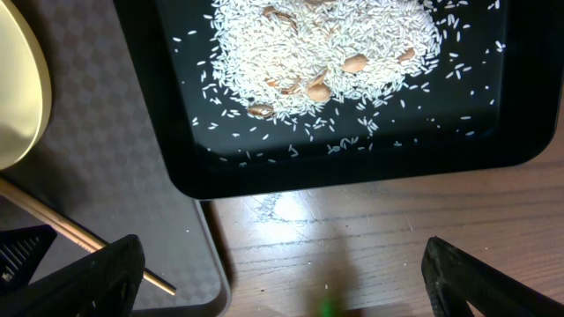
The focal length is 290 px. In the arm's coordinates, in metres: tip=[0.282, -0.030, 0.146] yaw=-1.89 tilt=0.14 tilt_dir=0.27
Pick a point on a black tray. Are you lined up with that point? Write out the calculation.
Black tray: at (512, 124)
Where the gripper would land: (294, 141)
Error right in the image ≈ 0.163 m
Error up in the image ≈ 0.020 m
Image right, in the arm's axes = (cos(yaw), sin(yaw)) = (cos(-1.89), sin(-1.89)) = (-0.314, -0.949)
Image up, in the arm's axes = (-sin(yaw), cos(yaw)) = (0.949, -0.314)
Move = error right × image right + error up × image up = 0.163 × (-0.314, -0.949) + 0.020 × (0.949, -0.314) = (-0.032, -0.161) m
Goal = tip + move = (0.282, -0.030) + (-0.032, -0.161) = (0.250, -0.191) m
Distance to move = √((-0.032)² + (-0.161)²) = 0.164 m
Lined up (within 0.02 m)? 0.164 ≥ 0.02, so no
